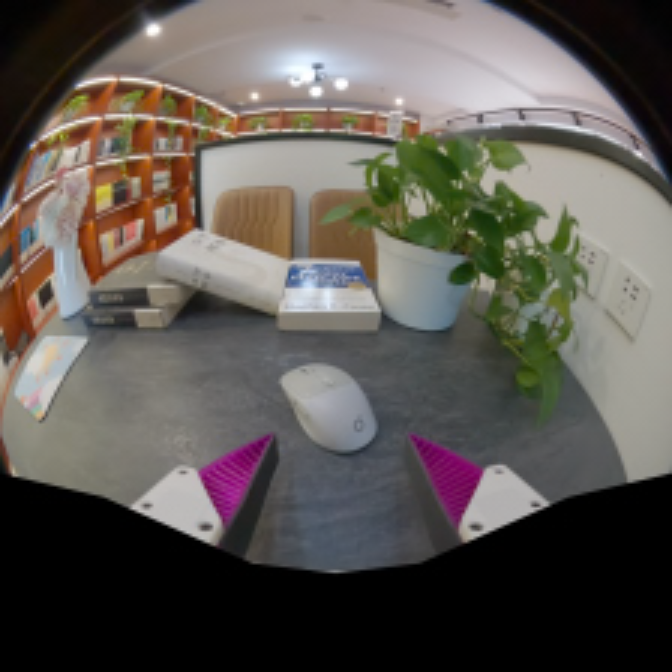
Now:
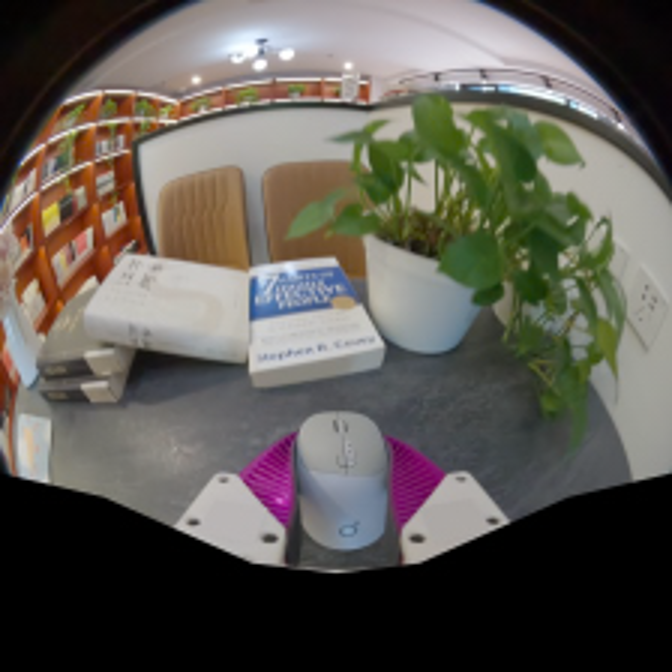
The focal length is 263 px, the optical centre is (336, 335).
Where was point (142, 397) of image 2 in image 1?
[186, 327]
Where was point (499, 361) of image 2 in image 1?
[482, 346]
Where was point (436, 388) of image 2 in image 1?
[419, 351]
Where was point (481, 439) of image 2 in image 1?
[452, 391]
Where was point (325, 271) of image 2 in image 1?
[348, 267]
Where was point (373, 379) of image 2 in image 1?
[370, 337]
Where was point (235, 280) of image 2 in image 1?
[278, 263]
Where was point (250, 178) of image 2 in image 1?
[300, 199]
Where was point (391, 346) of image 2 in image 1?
[390, 321]
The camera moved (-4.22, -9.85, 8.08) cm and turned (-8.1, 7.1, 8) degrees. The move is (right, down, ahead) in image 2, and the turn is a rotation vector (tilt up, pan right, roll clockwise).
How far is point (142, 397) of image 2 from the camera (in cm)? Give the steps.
In image 1: (186, 327)
Lens distortion: too large to triangulate
Depth by eye ≈ 24.0 cm
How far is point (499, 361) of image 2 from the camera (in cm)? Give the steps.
In image 1: (482, 346)
Lens distortion: too large to triangulate
Depth by eye ≈ 30.1 cm
